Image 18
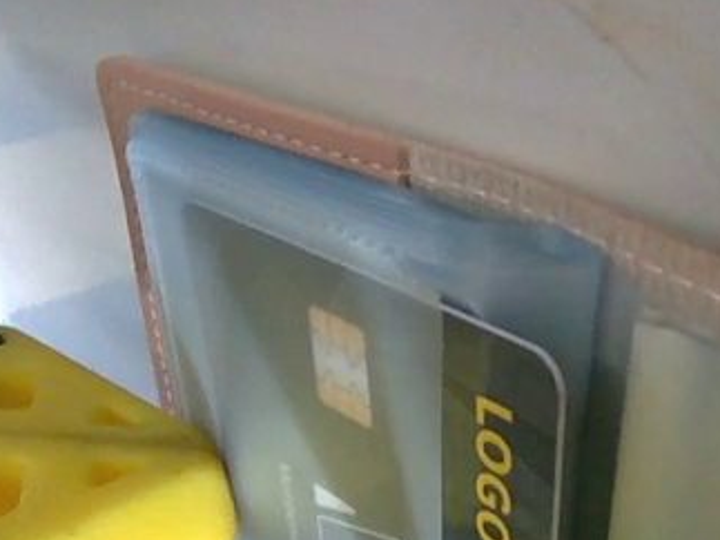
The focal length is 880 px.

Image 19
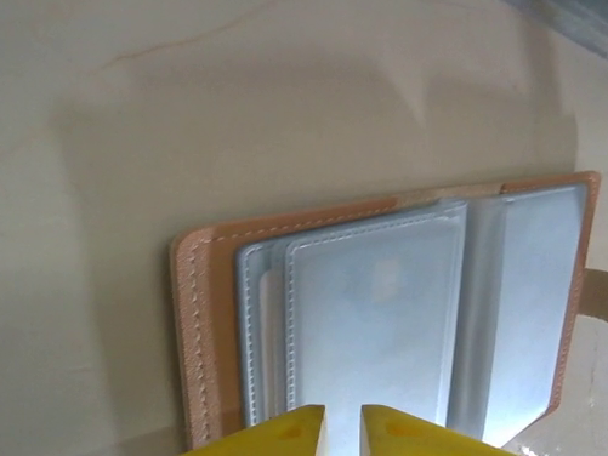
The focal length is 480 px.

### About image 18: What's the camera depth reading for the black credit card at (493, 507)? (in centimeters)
~7.4 centimetres.

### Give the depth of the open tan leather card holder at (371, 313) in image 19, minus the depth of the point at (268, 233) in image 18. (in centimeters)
2.6 centimetres.

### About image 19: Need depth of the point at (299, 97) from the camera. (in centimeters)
~10.5 centimetres.

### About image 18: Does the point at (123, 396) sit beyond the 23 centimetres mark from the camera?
No.

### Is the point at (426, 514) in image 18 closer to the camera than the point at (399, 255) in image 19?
Yes.

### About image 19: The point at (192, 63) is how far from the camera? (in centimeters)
~9.1 centimetres.

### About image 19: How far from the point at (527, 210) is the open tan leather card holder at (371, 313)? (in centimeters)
~6.5 centimetres.

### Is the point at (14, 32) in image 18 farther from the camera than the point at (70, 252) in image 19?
Yes.

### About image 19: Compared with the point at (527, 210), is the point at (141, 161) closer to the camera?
Yes.

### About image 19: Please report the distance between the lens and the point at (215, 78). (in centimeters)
~9.4 centimetres.

